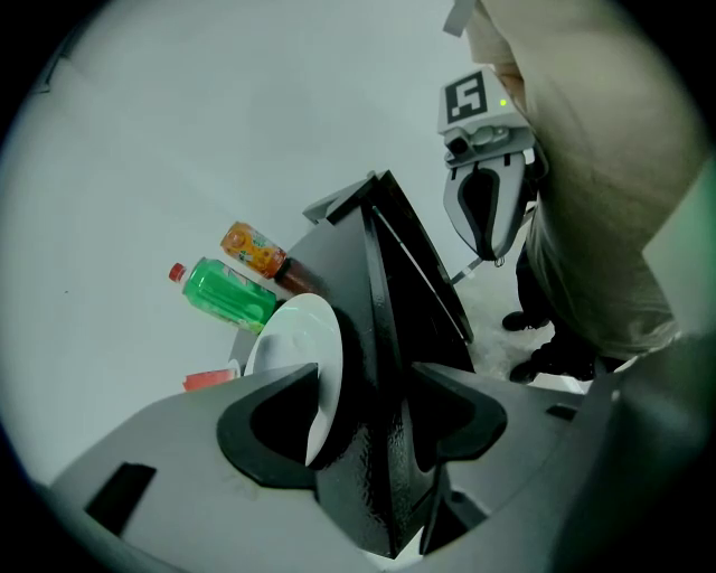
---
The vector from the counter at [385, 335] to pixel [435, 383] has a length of 4.8cm.
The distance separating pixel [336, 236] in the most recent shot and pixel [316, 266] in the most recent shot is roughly 4.9cm.
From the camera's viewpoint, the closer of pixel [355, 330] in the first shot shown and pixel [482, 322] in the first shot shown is pixel [355, 330] in the first shot shown.
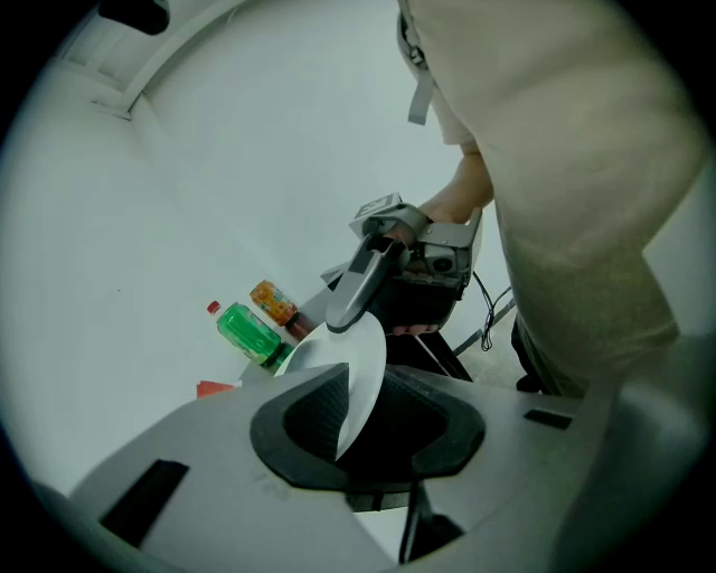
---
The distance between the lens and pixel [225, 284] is 61.7cm.
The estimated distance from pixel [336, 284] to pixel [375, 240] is 19.4cm.
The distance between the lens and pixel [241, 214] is 59.9cm.
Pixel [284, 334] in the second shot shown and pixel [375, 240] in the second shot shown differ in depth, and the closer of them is pixel [375, 240] in the second shot shown.
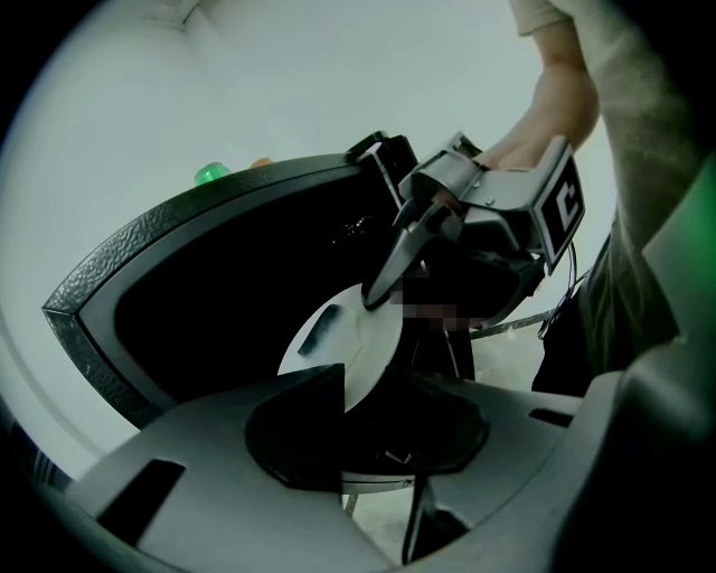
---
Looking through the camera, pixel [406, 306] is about 13.7cm away.
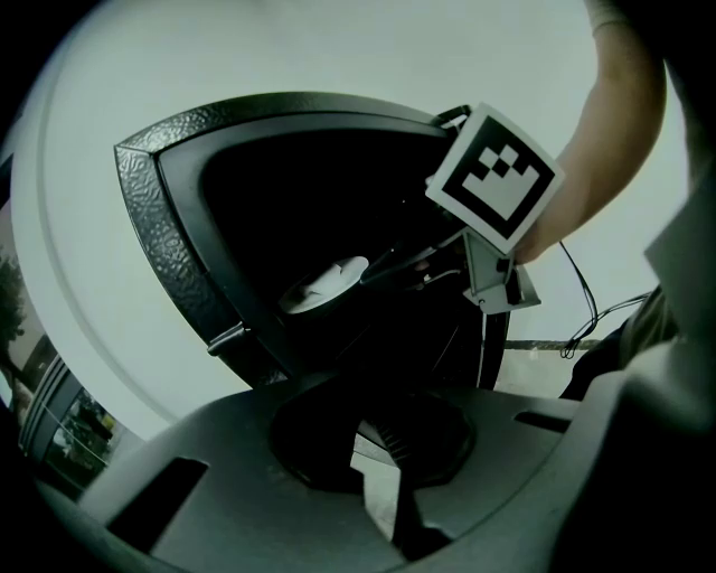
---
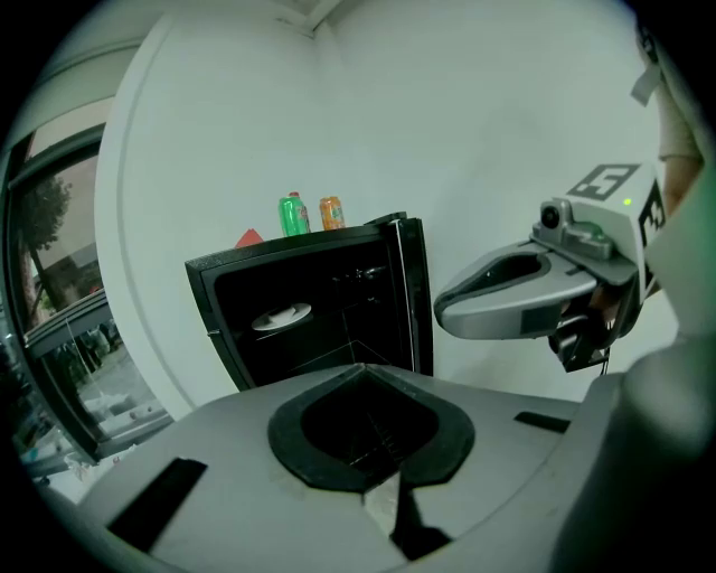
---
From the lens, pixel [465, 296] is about 10.6cm away.
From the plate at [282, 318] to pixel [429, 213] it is 61.7cm.
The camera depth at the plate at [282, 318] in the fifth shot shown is 35.8cm.
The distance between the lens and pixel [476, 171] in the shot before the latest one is 6.9cm.
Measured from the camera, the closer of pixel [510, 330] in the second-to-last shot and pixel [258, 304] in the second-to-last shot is pixel [258, 304] in the second-to-last shot.
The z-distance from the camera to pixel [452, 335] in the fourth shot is 31.3cm.
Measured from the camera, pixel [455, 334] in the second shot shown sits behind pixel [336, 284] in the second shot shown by 62.2cm.
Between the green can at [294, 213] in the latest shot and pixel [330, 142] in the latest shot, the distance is 59.1cm.
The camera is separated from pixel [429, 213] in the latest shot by 59.9cm.
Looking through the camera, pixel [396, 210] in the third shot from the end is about 26.7cm away.
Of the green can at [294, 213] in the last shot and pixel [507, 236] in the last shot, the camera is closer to the green can at [294, 213] in the last shot.
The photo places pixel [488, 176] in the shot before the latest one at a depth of 6.8cm.
